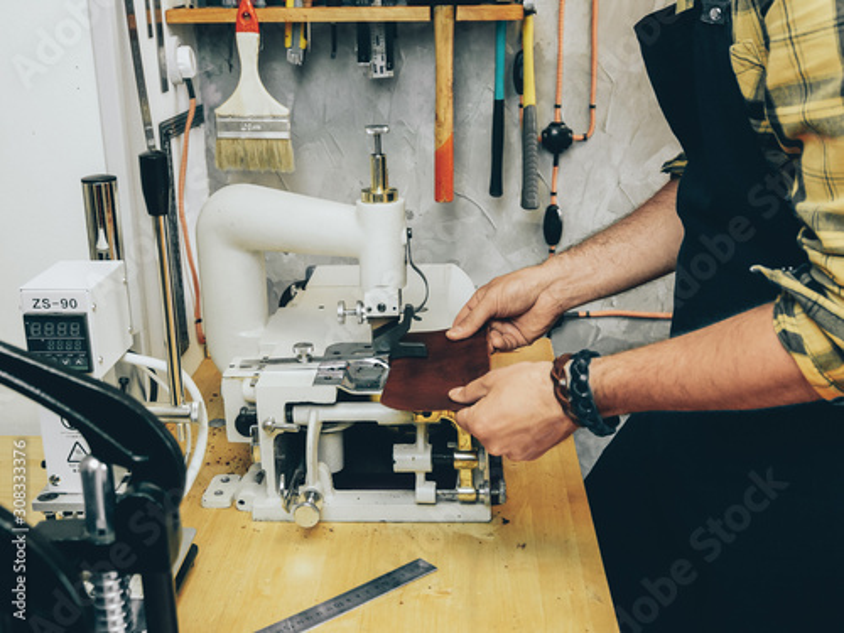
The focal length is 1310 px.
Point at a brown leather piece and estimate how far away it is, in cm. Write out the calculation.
Position in the image: (434, 372)
Opposite edges: (382, 402), (485, 343)
Apparent size = √((485 − 382)² + (402 − 343)²) = 119 px
Real size ≈ 12.9 cm
Distance from the camera = focal length × real size / apparent size = 1310 × 12.9 / 119 = 142.0 cm
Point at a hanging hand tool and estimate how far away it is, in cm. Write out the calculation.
Position in the image: (498, 110)
Opposite edges: (497, 196), (500, 21)
Apparent size = √((500 − 497)² + (196 − 21)²) = 175 px
Real size ≈ 25.2 cm
Distance from the camera = focal length × real size / apparent size = 1310 × 25.2 / 175 = 188.6 cm
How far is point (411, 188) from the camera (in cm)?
196.4
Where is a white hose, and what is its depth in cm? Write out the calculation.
Position in the image: (201, 414)
Opposite edges: (156, 358), (201, 466)
Apparent size = √((201 − 156)² + (466 − 358)²) = 117 px
Real size ≈ 12.1 cm
Distance from the camera = focal length × real size / apparent size = 1310 × 12.1 / 117 = 135.5 cm
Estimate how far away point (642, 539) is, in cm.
150.9
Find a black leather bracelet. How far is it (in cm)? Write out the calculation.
Position in the image: (586, 397)
Opposite edges: (574, 355), (600, 436)
Apparent size = √((600 − 574)² + (436 − 355)²) = 85 px
Real size ≈ 8.2 cm
Distance from the camera = focal length × real size / apparent size = 1310 × 8.2 / 85 = 126.4 cm
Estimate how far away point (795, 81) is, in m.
1.108
